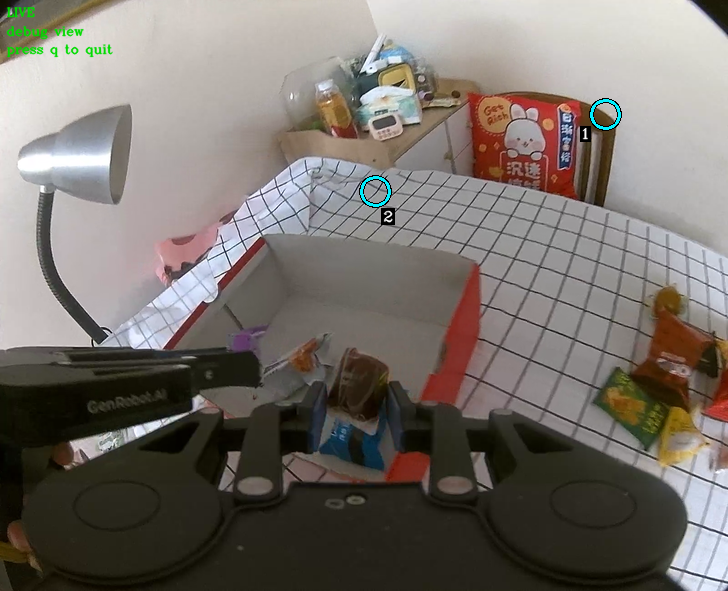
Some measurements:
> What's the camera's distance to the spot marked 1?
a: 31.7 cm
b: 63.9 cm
b
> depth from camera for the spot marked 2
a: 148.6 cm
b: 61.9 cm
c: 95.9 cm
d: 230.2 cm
b
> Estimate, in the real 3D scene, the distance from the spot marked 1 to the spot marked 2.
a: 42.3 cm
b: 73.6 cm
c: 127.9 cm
b
